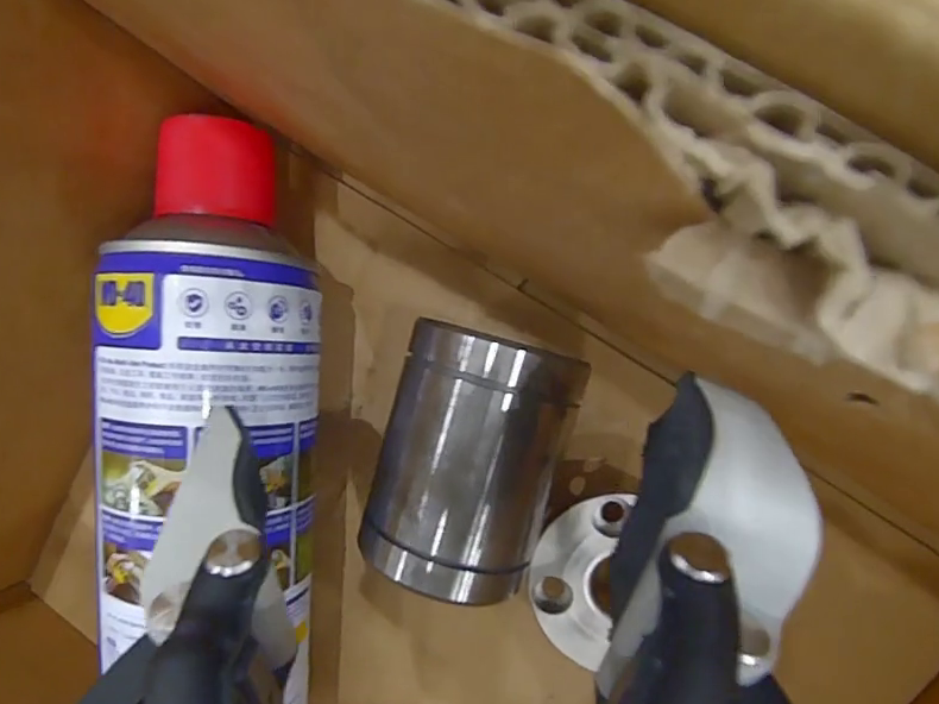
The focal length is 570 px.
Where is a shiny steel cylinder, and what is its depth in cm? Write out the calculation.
Location: (470, 460)
Edges: (432, 597), (505, 339)
Apparent size = sqrt((505 - 432)^2 + (597 - 339)^2) = 268 px
Physical size ≈ 6.8 cm
Depth = focal length * physical size / apparent size = 570 * 6.8 / 268 = 14.5 cm
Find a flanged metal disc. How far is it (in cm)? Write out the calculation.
Location: (571, 577)
Edges: (560, 652), (589, 497)
Apparent size = sqrt((589 - 560)^2 + (652 - 497)^2) = 158 px
Physical size ≈ 4.7 cm
Depth = focal length * physical size / apparent size = 570 * 4.7 / 158 = 17.0 cm
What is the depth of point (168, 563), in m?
0.092
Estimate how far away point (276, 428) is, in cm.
15.6
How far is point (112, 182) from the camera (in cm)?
17.8
